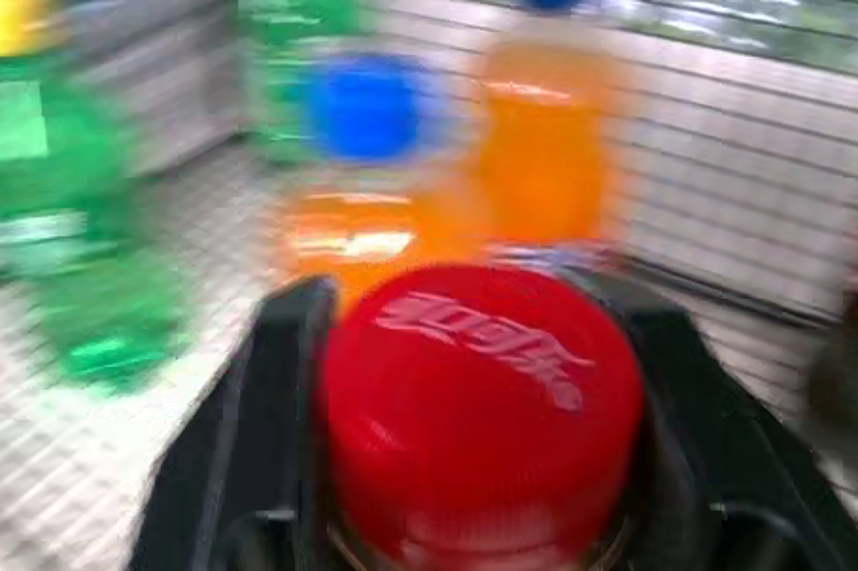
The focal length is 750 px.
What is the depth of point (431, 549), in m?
0.064
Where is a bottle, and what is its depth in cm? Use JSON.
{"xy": [42, 144], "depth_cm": 24.8}
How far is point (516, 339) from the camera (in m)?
0.069
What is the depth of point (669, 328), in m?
0.074
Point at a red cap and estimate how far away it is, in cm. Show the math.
Location: (482, 392)
Endpoints: (327, 426), (637, 426)
Size in the image = 637 - 327 = 310 px
Real size ≈ 2.7 cm
Depth = focal length × real size / size in the image = 750 × 2.7 / 310 = 6.5 cm
